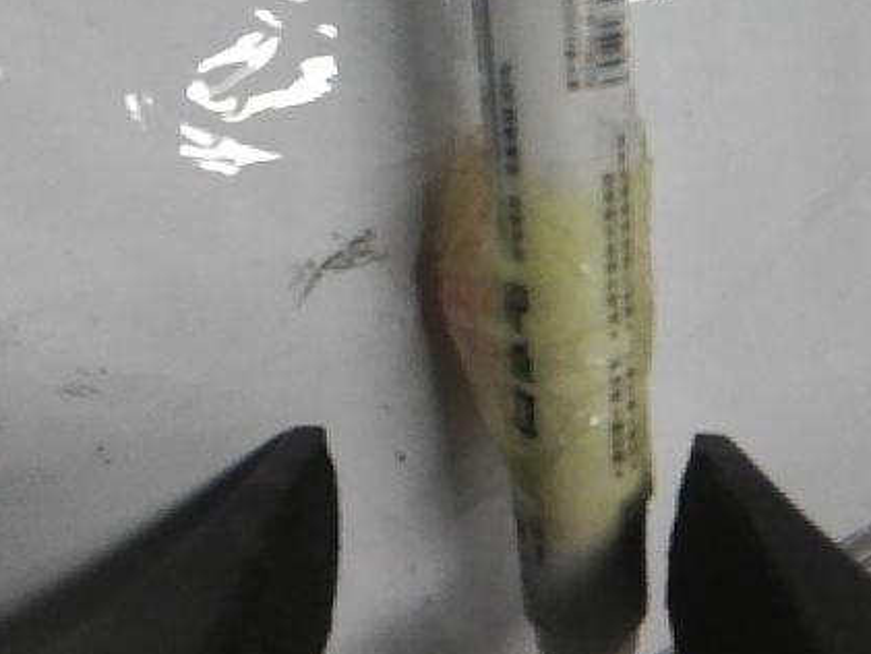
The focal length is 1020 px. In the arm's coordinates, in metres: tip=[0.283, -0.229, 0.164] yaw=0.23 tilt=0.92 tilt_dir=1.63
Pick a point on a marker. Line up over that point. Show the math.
Marker: pixel (559, 234)
Spot straight below the gripper: (504, 503)
Offset right in the picture ≈ -0.003 m
Offset up in the picture ≈ 0.019 m
Picture right, in the arm's axes = (cos(yaw), sin(yaw)) = (cos(0.23), sin(0.23)) = (0.974, 0.228)
Picture up, in the arm's axes = (-sin(yaw), cos(yaw)) = (-0.228, 0.974)
Move = offset right × picture right + offset up × picture up = -0.003 × (0.974, 0.228) + 0.019 × (-0.228, 0.974) = (-0.007, 0.018) m
New position = tip + move = (0.283, -0.229) + (-0.007, 0.018) = (0.276, -0.211) m
Length of the move = √((-0.007)² + 0.018²) = 0.019 m
Lined up already (within 0.02 m)? 0.019 < 0.02, so yes
